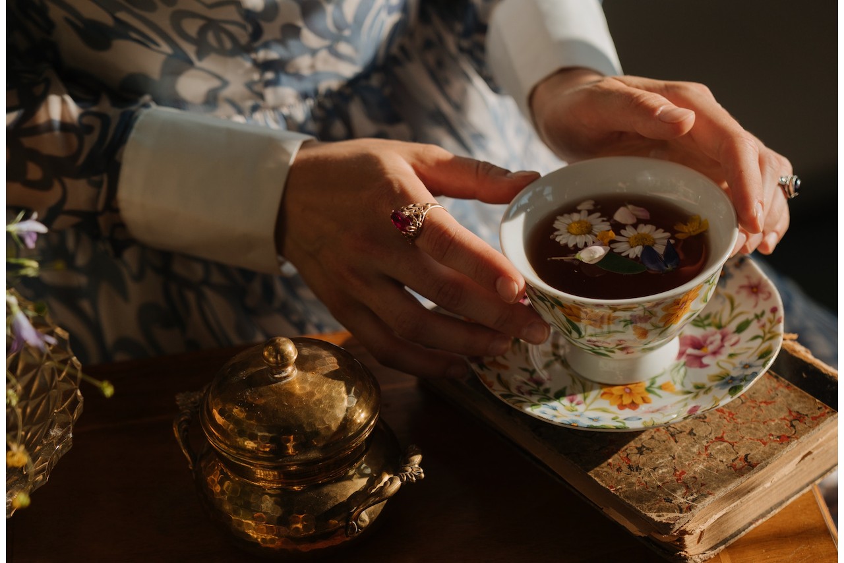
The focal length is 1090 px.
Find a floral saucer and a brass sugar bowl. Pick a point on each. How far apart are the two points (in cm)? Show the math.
Floral saucer: pixel (666, 393), depth ≈ 46.2 cm
Brass sugar bowl: pixel (293, 448), depth ≈ 39.5 cm
Offset across the image ≈ 15.1 cm
Depth offset = 46.2 − 39.5 = 6.7 cm
Total distance = √(offset across the image² + depth offset²) = √(15.1² + 6.7²) = 16.5 cm
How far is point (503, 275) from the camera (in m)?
0.45
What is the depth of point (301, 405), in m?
0.40
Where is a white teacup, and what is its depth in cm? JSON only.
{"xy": [620, 320], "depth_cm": 43.1}
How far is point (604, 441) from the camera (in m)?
0.45
